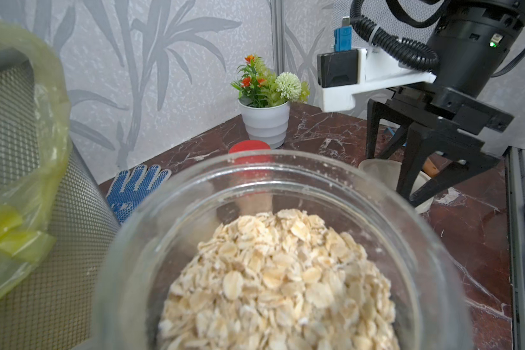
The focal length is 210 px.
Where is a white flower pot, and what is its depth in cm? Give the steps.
Location: (266, 121)
Opposite edges: (245, 125), (287, 125)
Size in pixels = 287 - 245 = 42 px
Actual size ~ 10.5 cm
Distance from the camera = focal length * actual size / size in pixels = 210 * 10.5 / 42 = 52.5 cm
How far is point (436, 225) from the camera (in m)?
0.370
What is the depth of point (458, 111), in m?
0.157
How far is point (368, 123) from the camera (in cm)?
26.0
